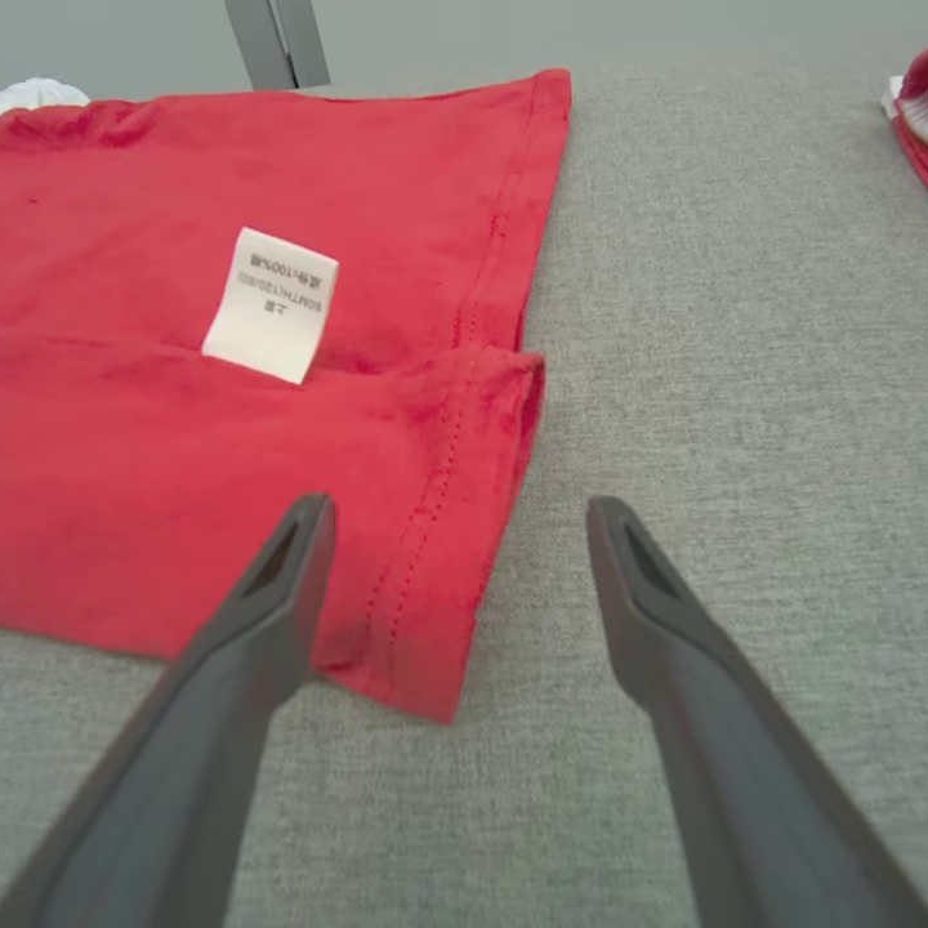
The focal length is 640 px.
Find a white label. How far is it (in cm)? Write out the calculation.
Location: (263, 337)
Edges: (252, 367), (293, 244)
Span in the image = sqrt((293 - 252)^2 + (367 - 244)^2) = 130 px
Real span: about 3.2 cm
Distance = focal length * real span / span in the image = 640 * 3.2 / 130 = 15.8 cm
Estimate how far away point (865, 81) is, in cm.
25.7
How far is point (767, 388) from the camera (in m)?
0.161
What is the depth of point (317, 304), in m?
0.157
